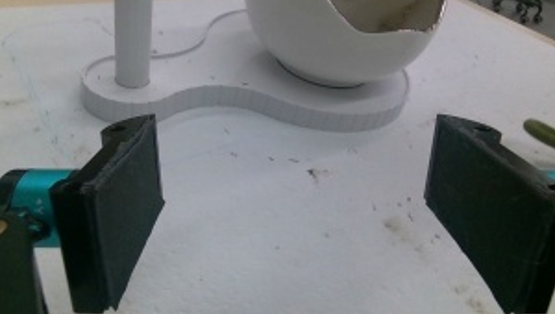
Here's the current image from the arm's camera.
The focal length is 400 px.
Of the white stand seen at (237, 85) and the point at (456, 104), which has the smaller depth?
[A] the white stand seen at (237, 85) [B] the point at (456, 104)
A
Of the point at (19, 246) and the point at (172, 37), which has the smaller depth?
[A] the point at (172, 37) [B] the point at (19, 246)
B
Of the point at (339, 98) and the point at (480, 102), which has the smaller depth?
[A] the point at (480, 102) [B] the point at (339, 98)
B
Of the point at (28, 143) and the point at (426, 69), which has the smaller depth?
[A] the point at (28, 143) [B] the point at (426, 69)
A
